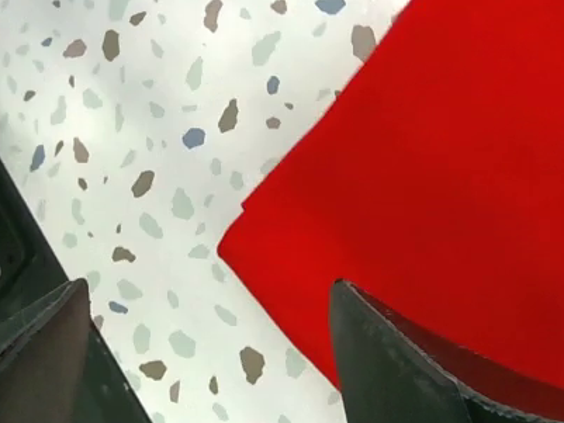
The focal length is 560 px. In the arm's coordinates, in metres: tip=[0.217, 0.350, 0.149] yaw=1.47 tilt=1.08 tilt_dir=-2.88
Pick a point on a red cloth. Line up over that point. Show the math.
Red cloth: pixel (471, 184)
Going straight down, the gripper lands at: (371, 288)
Offset right in the image ~ 0.050 m
Offset up in the image ~ 0.041 m
Image right, in the arm's axes = (cos(yaw), sin(yaw)) = (cos(1.47), sin(1.47)) = (0.101, 0.995)
Image up, in the arm's axes = (-sin(yaw), cos(yaw)) = (-0.995, 0.101)
Move = offset right * image right + offset up * image up = 0.050 * (0.101, 0.995) + 0.041 * (-0.995, 0.101) = (-0.036, 0.054) m
Target = tip + move = (0.217, 0.350) + (-0.036, 0.054) = (0.181, 0.404) m
Distance to move = sqrt((-0.036)**2 + 0.054**2) = 0.065 m
Lined up to begin with (within 0.02 m)? 0.065 >= 0.02, so no
